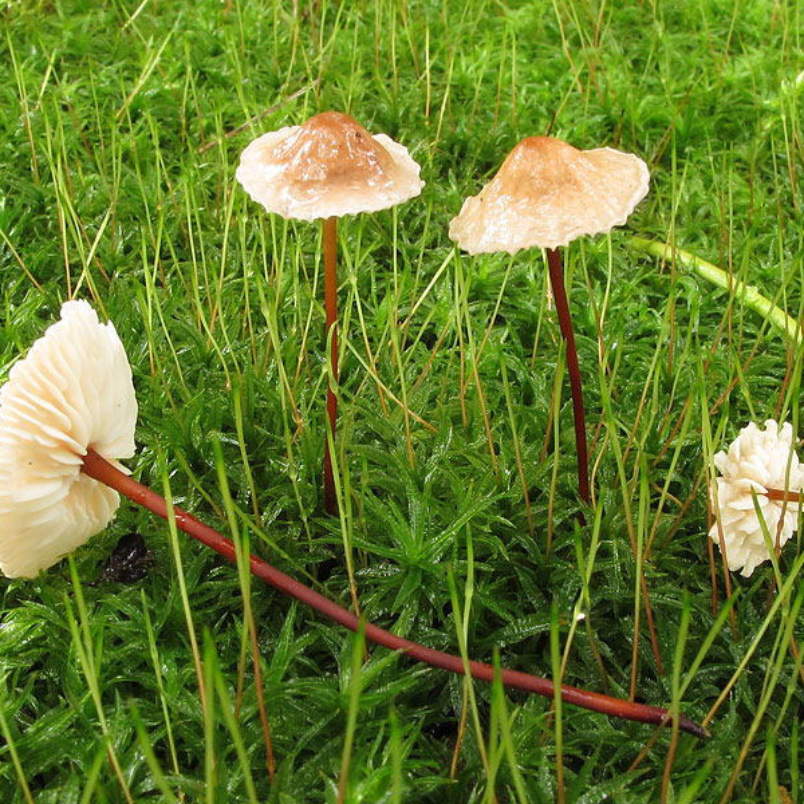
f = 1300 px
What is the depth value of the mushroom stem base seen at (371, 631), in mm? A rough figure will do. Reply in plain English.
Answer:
The depth at the mushroom stem base seen at (371, 631) is 123 millimetres.
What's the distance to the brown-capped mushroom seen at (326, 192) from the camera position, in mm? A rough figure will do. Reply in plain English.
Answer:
Seen from the camera, the brown-capped mushroom seen at (326, 192) lies at a depth of 127 millimetres.
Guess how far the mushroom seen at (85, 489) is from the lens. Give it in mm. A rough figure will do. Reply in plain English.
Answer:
The camera sees the mushroom seen at (85, 489) at a depth of 129 millimetres.
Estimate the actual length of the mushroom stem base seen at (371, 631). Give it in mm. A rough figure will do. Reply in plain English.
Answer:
The overall length of the mushroom stem base seen at (371, 631) works out to 64 millimetres.
